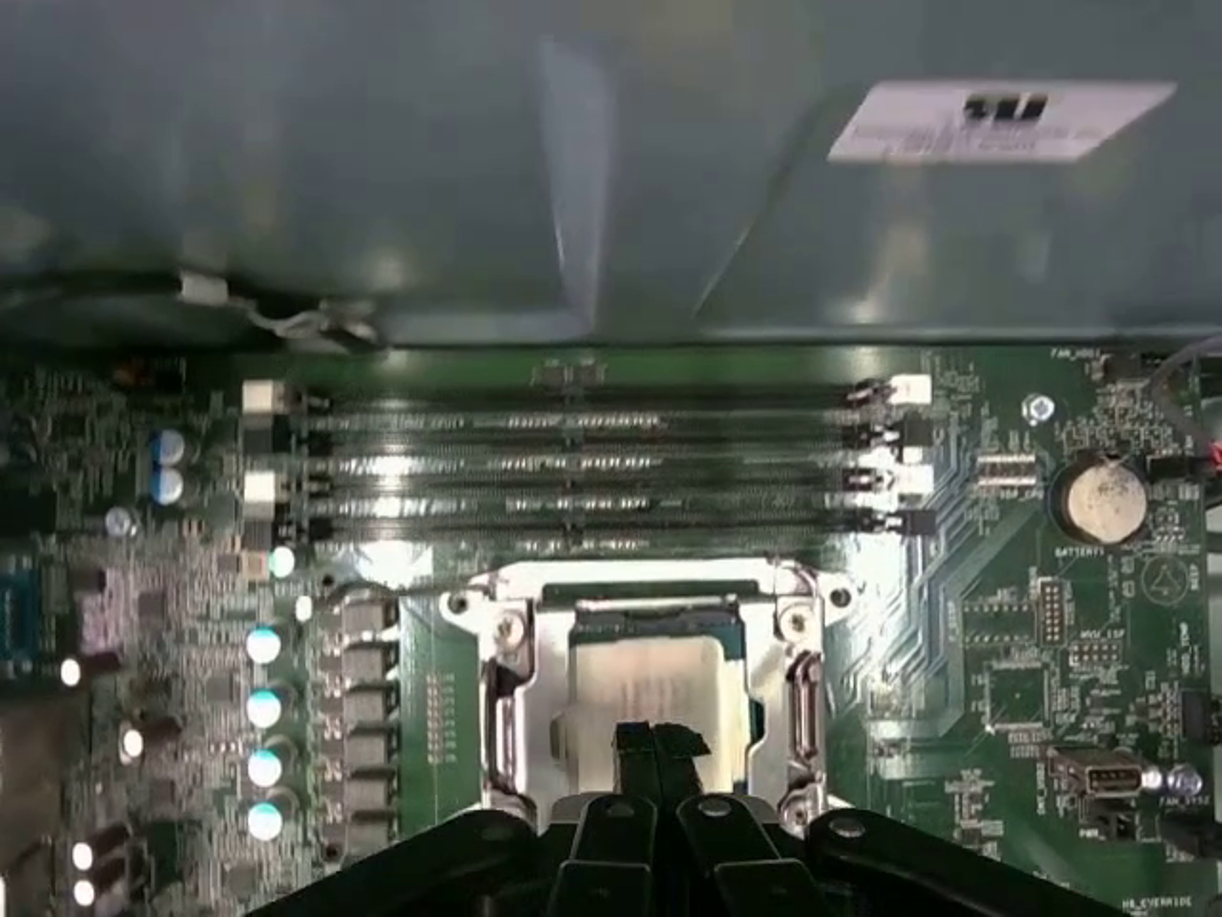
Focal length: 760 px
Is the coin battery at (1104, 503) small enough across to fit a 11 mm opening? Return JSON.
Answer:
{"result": false}
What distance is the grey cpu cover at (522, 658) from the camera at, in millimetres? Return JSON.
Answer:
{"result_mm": 182}
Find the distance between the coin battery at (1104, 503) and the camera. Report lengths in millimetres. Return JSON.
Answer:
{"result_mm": 185}
